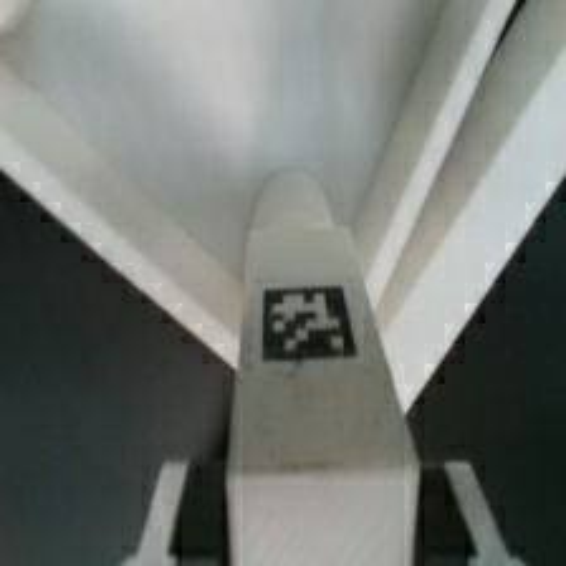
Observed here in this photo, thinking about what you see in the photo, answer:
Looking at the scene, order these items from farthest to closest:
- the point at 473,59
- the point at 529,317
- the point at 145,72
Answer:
1. the point at 529,317
2. the point at 145,72
3. the point at 473,59

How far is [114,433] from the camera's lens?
178 millimetres

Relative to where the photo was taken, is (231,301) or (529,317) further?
(529,317)

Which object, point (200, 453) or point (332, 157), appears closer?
point (332, 157)

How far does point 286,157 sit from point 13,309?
0.377 feet

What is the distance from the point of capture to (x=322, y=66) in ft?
0.467

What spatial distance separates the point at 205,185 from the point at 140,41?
0.035 metres

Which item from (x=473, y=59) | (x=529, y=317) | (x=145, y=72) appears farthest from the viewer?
(x=529, y=317)

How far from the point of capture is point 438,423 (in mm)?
185

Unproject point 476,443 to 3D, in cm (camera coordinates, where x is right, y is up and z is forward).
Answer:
(8.9, -4.4, 18.9)

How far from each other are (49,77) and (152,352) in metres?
0.069

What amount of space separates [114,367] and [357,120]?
0.378 feet

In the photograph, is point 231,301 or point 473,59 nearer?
point 473,59

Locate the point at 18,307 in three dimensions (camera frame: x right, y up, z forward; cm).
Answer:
(-10.7, -0.6, 16.0)

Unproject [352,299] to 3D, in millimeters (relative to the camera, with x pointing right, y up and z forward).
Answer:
(15, -3, 89)

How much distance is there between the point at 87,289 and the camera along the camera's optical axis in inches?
6.30

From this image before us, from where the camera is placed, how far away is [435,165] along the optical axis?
0.413ft

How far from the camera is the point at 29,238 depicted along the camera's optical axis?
154 mm

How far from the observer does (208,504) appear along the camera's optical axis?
0.256 ft

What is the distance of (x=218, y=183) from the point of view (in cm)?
15.1

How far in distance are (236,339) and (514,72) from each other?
0.103m

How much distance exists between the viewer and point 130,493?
0.610 ft
